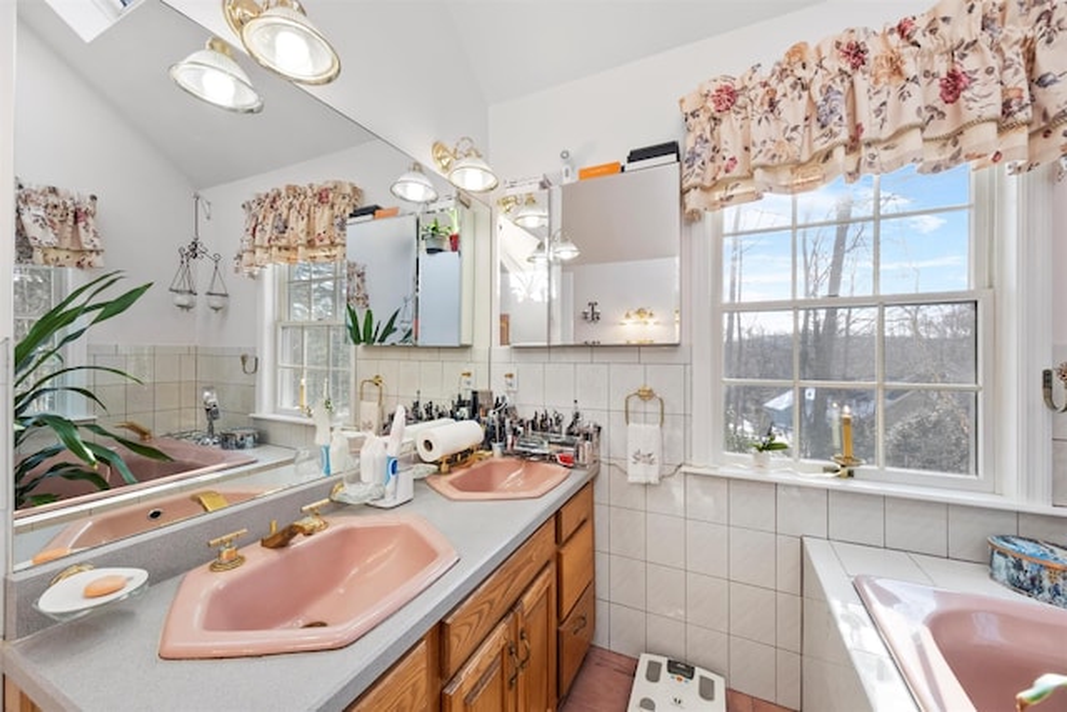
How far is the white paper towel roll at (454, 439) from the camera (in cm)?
154.8
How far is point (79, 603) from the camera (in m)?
0.705
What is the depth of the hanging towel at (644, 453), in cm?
176.8
